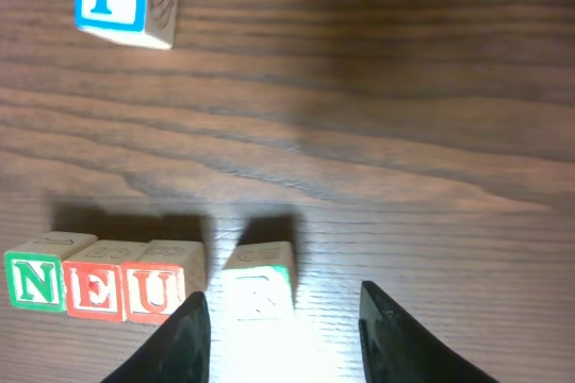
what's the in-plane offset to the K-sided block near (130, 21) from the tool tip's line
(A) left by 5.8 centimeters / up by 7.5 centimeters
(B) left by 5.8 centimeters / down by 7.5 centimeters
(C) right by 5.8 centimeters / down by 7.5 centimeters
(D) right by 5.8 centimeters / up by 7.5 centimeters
A
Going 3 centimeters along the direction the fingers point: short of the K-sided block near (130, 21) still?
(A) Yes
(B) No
A
